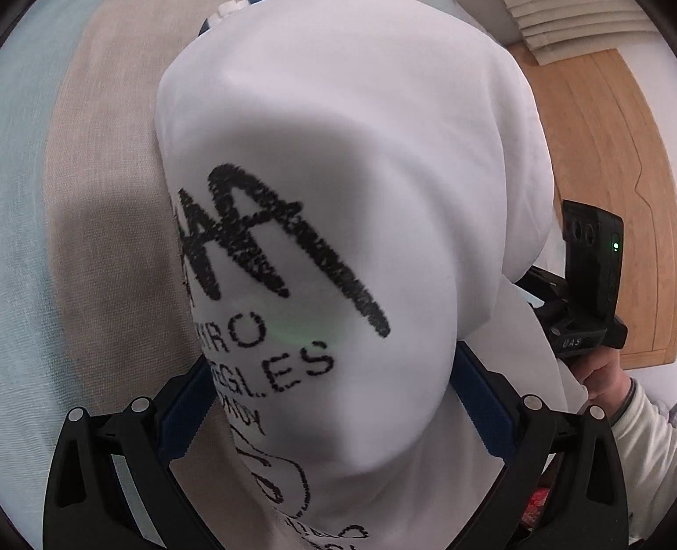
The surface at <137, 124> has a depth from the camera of 6.2 centimetres.
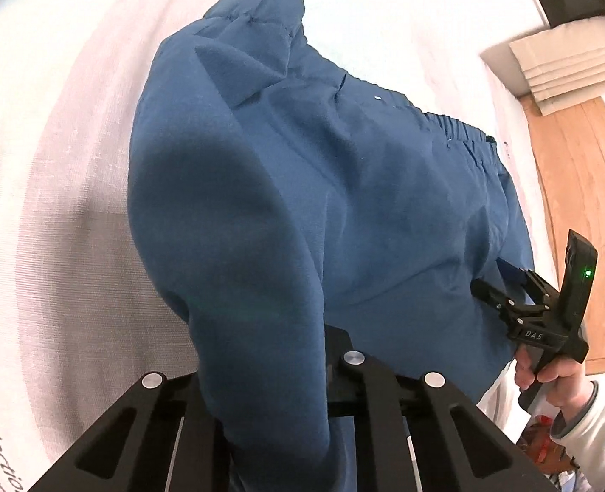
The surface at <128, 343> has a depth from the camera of 9.9 centimetres.
